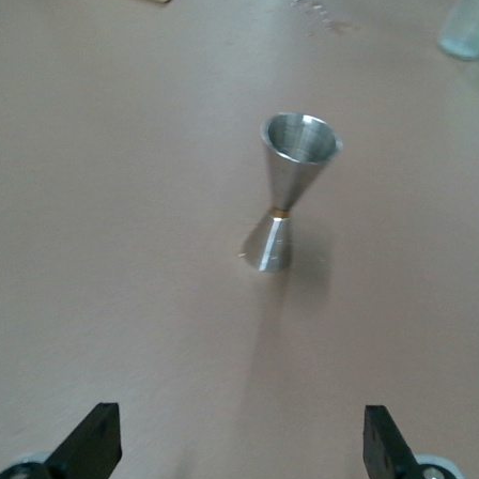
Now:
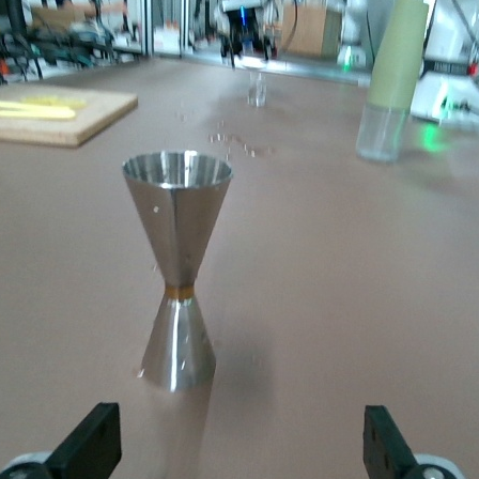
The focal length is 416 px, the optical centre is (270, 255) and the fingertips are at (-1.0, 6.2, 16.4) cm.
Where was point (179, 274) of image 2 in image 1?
[285, 204]
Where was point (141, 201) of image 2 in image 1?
[271, 161]
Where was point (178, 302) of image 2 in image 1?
[279, 218]
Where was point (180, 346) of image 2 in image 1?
[273, 245]
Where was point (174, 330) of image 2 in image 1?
[272, 235]
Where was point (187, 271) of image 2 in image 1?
[290, 202]
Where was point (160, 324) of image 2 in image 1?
[262, 228]
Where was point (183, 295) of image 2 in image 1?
[284, 215]
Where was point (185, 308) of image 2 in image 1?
[282, 223]
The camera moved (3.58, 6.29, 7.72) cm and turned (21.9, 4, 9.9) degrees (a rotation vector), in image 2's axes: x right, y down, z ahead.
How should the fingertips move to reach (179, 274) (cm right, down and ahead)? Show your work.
In image 1: (285, 204)
Lens distortion: small
With the camera's turn undone = (285, 204) rotated by (-21.9, -4, -9.9) degrees = (261, 366)
Disparity in y = 366 - 274 = 92 px
Pixels from centre = 366 - 255 = 111 px
Depth = (focal length × move down - pixels from centre × move ahead) / disparity = (416 × 6.29 - 111 × 7.72) / 92 = (2616.64 - 856.92) / 92 = 1759.72 / 92 = 19.1 cm
Right of the camera = (x - centre x) × depth / focal length = (179 - 270) × 19.1 / 416 = -4.2 cm
Down from the camera = (y - centre y) × depth / focal length = (274 - 255) × 19.1 / 416 = 0.9 cm
Offset = (right, down, depth) - fingertips = (-4.2, 0.9, 19.1) - (-1.0, 6.2, 16.4) = (-3.2, -5.3, 2.7) cm
Would the fingertips close on that exact spot? no
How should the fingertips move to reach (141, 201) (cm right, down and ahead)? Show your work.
In image 1: (271, 161)
Lens distortion: small
With the camera's turn undone = (271, 161) rotated by (-21.9, -4, -9.9) degrees = (240, 325)
Disparity in y = 325 - 201 = 124 px
Pixels from centre = 325 - 255 = 70 px
Depth = (focal length × move down - pixels from centre × move ahead) / disparity = (416 × 6.29 - 70 × 7.72) / 124 = (2616.64 - 540.4) / 124 = 2076.24 / 124 = 16.7 cm
Right of the camera = (x - centre x) × depth / focal length = (141 - 270) × 16.7 / 416 = -5.2 cm
Down from the camera = (y - centre y) × depth / focal length = (201 - 255) × 16.7 / 416 = -2.2 cm
Offset = (right, down, depth) - fingertips = (-5.2, -2.2, 16.7) - (-1.0, 6.2, 16.4) = (-4.2, -8.4, 0.3) cm
Would the fingertips close on that exact spot? no
